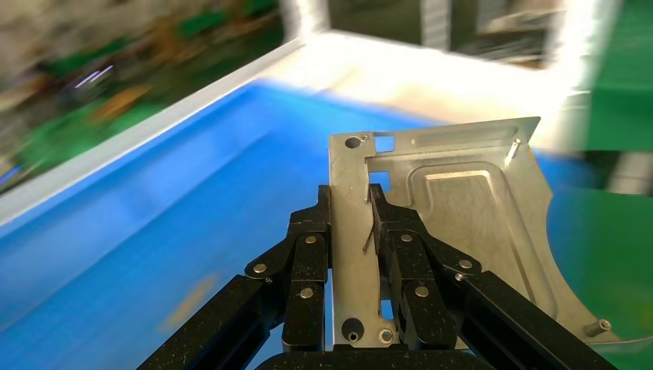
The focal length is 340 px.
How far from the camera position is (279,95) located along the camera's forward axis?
500 millimetres

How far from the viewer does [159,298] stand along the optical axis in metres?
0.342

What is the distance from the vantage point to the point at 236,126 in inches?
19.80
